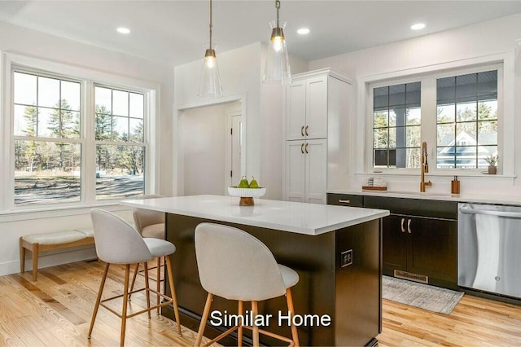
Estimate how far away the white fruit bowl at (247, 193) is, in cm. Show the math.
Edge pixels: (227, 191), (265, 192)
Real size ≈ 27.8 cm
Apparent size = √((265 - 227)² + (192 - 191)²) = 38 px
Focal length ≈ 360 px
Depth = focal length · real size / apparent size = 360 · 27.8 / 38 = 263.4 cm
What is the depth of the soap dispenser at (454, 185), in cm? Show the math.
Edge pixels: (455, 175), (455, 194)
Real size ≈ 20.4 cm
Apparent size = 194 - 175 = 19 px
Depth = focal length · real size / apparent size = 360 · 20.4 / 19 = 386.5 cm
